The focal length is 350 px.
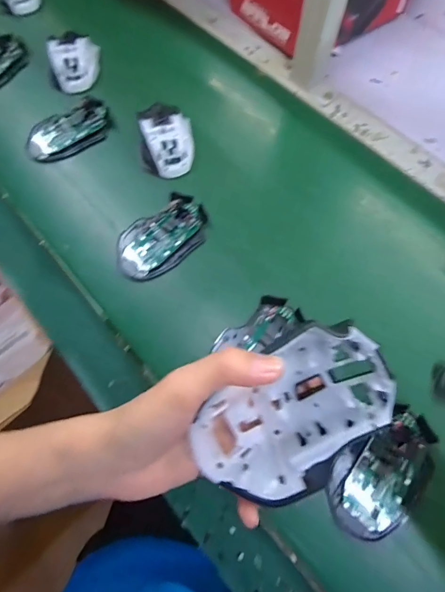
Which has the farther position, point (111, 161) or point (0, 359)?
point (0, 359)

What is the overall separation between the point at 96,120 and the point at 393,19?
528 millimetres

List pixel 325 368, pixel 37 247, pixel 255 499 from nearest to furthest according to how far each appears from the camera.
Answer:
pixel 255 499
pixel 325 368
pixel 37 247

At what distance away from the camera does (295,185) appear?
0.524m

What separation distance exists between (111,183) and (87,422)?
348mm

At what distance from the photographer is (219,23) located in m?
0.537

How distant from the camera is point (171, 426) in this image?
19.5cm

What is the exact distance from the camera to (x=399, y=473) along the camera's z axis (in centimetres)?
33.3

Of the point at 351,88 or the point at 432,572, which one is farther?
the point at 351,88

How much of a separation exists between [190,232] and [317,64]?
290 mm

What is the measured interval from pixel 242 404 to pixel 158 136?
34.5 cm

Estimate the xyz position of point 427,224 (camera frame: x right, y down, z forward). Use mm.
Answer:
(262, -94, 433)

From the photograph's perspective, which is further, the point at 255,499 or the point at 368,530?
the point at 368,530

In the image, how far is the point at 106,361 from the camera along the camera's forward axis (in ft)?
1.236

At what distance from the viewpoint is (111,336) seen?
15.11 inches

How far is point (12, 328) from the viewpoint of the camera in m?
0.601

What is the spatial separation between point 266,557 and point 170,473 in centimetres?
16.7

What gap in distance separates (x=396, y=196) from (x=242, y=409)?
1.227 ft

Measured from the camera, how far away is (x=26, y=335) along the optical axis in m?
0.589

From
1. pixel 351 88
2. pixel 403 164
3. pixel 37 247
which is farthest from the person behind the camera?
pixel 351 88

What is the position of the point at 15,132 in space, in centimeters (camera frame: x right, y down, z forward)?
(-28.0, -22.4, 45.7)

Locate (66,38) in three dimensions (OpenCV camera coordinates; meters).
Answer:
(-0.225, -0.373, 0.467)

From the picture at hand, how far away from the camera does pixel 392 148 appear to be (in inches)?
17.80
